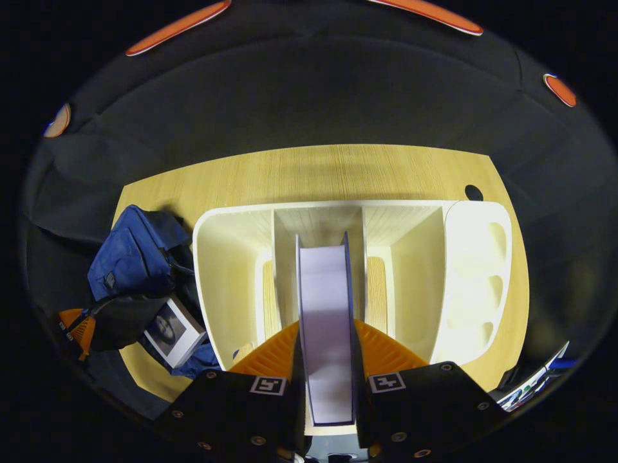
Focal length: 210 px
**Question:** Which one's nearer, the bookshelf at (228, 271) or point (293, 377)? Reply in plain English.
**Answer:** Point (293, 377) is nearer.

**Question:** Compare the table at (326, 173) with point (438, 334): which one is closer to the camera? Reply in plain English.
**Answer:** Closer: point (438, 334)

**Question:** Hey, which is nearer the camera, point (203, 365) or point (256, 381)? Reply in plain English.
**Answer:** It's point (256, 381).

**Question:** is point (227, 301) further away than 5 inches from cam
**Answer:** yes

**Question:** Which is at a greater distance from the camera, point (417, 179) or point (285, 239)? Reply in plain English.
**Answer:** Point (417, 179) lies farther out.

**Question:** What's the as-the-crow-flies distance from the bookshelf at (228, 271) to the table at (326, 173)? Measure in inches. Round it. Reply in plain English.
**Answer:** Looks like 11 inches.

